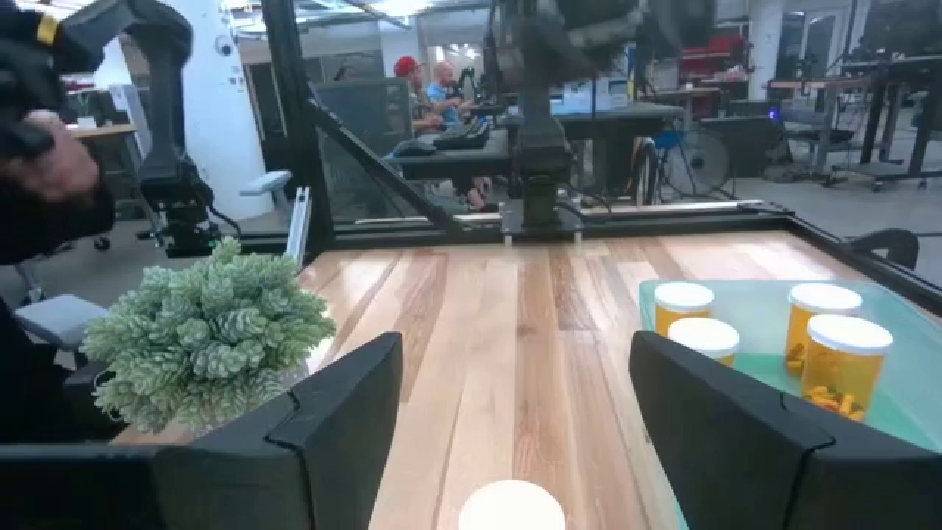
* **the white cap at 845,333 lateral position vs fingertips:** right by 239 millimetres
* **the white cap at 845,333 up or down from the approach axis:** down
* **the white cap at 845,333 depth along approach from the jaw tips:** 185 millimetres
